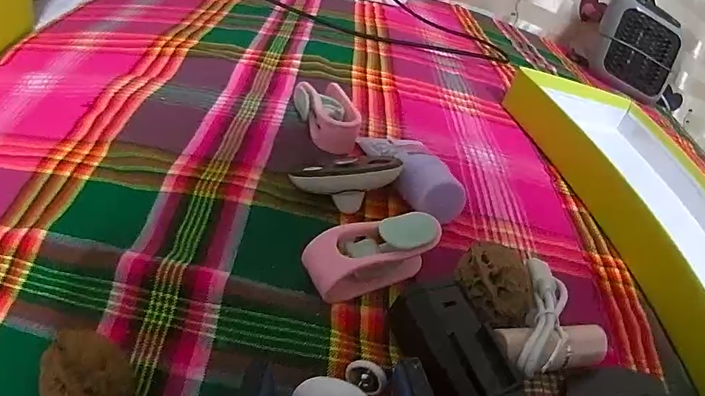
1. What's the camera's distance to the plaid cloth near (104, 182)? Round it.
It's roughly 17 cm from the lens.
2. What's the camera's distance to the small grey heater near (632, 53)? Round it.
It's roughly 41 cm from the lens.
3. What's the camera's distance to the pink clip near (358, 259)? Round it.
It's roughly 14 cm from the lens.
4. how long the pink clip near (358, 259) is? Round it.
Around 5 cm, longest side.
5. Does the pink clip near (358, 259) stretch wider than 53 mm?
No.
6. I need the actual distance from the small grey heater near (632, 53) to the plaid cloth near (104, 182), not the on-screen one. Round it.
That's roughly 58 cm.
